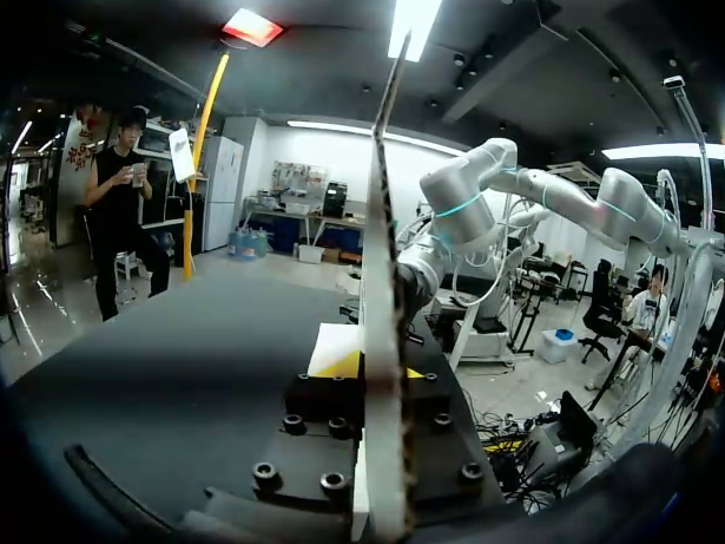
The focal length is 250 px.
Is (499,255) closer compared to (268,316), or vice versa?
(268,316)

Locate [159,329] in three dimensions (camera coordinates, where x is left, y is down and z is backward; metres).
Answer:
(0.379, 0.112, -0.342)

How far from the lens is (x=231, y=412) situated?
242mm

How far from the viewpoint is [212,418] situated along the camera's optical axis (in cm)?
22.1

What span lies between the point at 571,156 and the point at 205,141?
664.4 cm

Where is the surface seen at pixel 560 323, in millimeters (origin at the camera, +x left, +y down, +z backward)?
(-3131, 864, -2976)

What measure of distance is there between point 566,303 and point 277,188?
675.4 cm

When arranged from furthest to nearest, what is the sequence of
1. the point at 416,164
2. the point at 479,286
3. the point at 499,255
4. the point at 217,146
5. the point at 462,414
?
the point at 416,164
the point at 217,146
the point at 499,255
the point at 479,286
the point at 462,414

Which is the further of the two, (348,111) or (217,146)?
(348,111)

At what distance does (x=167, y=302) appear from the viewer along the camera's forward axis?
441mm

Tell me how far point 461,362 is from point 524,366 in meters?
0.655

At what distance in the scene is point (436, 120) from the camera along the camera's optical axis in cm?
397.5

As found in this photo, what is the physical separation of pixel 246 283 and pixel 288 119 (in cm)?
465.4

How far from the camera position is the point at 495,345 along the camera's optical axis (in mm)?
1667

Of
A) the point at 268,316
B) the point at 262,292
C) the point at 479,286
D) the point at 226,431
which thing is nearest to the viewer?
the point at 226,431

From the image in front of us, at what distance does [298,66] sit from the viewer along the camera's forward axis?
9.246ft

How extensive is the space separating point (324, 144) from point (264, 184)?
147.2 centimetres

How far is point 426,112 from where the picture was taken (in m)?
3.931

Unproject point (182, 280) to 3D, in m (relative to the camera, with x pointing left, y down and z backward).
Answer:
(2.022, 0.112, -2.263)

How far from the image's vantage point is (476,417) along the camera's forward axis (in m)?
1.203

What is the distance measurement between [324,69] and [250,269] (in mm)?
3260

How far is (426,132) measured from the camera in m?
4.055
